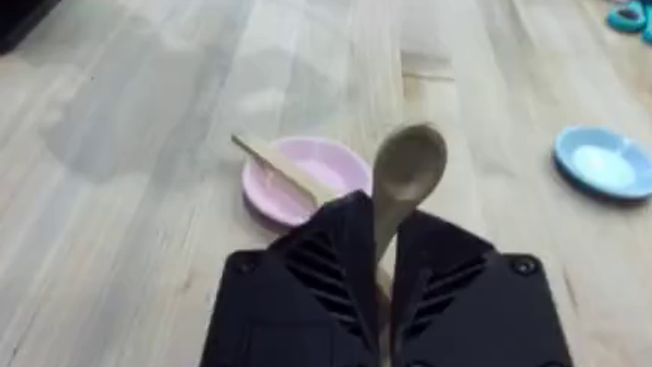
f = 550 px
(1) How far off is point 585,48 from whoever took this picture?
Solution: approx. 53.8 cm
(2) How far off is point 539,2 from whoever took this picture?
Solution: approx. 61.3 cm
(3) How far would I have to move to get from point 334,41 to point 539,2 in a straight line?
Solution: approx. 28.2 cm
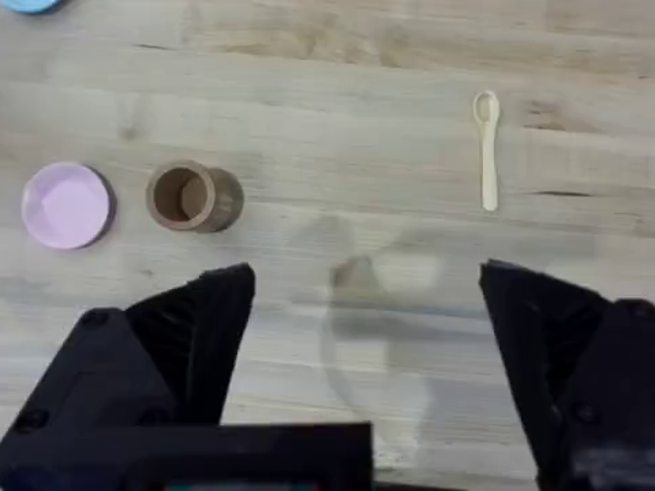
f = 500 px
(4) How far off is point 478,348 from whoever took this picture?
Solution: approx. 44.9 cm
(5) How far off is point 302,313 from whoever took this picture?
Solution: approx. 46.3 cm
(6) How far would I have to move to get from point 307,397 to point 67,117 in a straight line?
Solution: approx. 34.3 cm
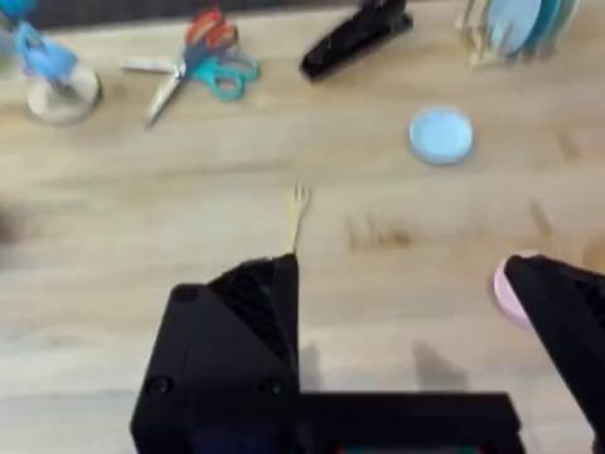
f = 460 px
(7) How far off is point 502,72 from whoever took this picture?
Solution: approx. 64.2 cm
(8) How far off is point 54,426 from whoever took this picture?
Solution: approx. 48.0 cm
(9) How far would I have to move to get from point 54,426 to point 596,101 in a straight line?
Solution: approx. 76.6 cm
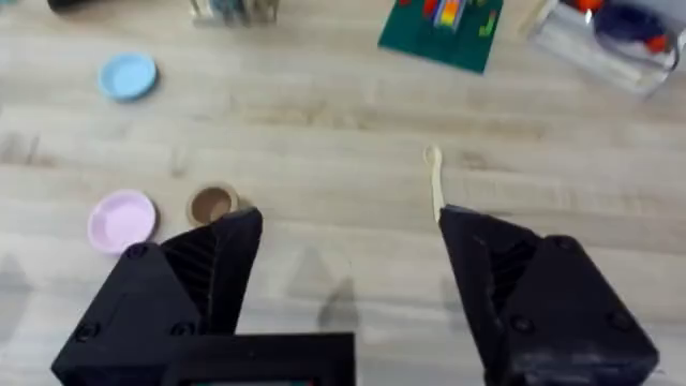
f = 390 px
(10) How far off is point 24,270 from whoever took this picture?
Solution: approx. 46.0 cm
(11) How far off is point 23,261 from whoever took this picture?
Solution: approx. 46.4 cm
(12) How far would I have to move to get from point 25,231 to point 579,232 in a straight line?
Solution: approx. 67.8 cm
